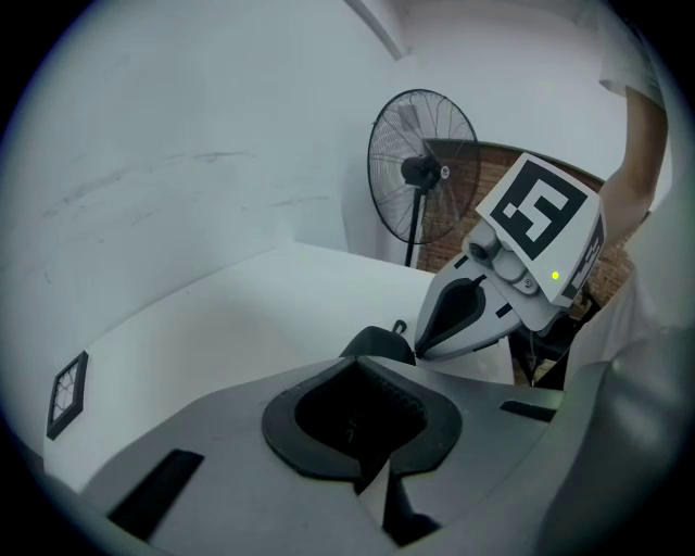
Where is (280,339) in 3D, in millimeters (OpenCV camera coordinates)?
(-94, 84, 203)

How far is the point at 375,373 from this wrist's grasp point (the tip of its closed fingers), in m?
0.026

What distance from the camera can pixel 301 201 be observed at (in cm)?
53.7

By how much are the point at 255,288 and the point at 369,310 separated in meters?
0.231

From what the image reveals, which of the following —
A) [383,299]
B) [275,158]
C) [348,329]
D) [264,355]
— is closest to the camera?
[264,355]

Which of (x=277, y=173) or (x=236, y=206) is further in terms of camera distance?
(x=277, y=173)

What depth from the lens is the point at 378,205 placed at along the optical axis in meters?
0.651

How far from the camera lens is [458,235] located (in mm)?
1353

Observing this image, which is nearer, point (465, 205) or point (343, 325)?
point (343, 325)

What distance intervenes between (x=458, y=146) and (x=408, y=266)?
0.753m

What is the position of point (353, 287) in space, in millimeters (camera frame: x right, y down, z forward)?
(5, 19, 309)

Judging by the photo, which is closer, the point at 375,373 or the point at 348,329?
the point at 375,373

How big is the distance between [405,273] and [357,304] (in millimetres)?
150

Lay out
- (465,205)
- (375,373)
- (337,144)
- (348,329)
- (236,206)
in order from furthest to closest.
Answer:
(465,205), (337,144), (236,206), (348,329), (375,373)

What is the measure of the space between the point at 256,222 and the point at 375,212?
0.757 meters

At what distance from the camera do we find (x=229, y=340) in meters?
0.192

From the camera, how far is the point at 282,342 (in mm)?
199

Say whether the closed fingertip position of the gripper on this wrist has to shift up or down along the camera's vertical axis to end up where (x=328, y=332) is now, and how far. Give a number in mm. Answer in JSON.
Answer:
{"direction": "down", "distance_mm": 22}

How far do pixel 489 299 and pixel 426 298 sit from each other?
7.1 cm

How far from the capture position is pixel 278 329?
0.715ft

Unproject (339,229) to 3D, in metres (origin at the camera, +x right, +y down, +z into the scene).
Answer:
(-0.054, -0.228, 0.761)

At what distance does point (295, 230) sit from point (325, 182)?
23.5 cm

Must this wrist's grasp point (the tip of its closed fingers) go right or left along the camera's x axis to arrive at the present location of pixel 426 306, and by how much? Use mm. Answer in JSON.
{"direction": "right", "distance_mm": 76}

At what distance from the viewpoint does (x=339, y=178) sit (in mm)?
658

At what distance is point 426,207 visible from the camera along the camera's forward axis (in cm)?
87.7

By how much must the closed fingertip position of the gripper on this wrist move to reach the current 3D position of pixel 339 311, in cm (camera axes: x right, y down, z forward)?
(-2.6, -0.1, 14.3)

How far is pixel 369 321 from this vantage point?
0.232 meters
